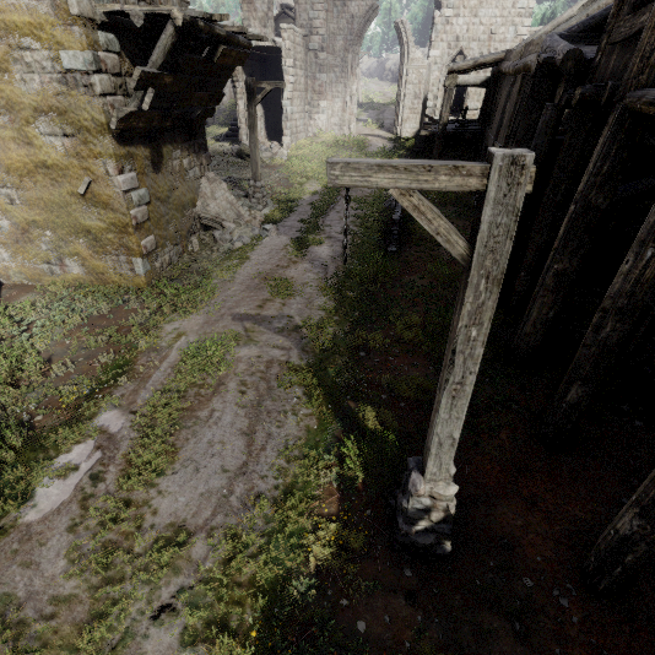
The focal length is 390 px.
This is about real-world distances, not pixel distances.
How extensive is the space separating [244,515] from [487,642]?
10.9 feet

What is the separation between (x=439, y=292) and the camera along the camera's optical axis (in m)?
11.5

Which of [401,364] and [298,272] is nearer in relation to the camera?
[401,364]

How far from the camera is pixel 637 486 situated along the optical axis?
5837 millimetres

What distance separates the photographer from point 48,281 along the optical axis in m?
11.8

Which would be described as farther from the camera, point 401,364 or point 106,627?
point 401,364

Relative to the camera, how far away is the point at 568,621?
4.43m

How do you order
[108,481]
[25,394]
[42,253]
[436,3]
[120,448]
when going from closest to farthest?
[108,481] → [120,448] → [25,394] → [42,253] → [436,3]

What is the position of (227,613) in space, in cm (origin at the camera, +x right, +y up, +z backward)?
(-117, -335, -441)

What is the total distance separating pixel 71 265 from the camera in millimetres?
11451

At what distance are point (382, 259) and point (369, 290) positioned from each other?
1.34m

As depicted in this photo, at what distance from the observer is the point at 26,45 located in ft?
29.2

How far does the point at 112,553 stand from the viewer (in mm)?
4938

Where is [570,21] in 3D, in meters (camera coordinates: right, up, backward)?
(7.79, 9.75, -13.09)

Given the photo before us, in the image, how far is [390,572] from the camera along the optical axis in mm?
4912

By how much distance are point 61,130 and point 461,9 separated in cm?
2731

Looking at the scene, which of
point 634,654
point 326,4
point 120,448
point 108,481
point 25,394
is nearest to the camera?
point 634,654

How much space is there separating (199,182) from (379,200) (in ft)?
26.6

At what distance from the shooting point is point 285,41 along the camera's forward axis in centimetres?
2434

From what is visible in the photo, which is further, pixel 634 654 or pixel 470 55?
pixel 470 55

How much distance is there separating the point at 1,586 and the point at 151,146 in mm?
10697

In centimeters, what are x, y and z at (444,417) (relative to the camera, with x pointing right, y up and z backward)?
(126, -97, -416)

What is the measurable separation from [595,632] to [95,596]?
19.3ft
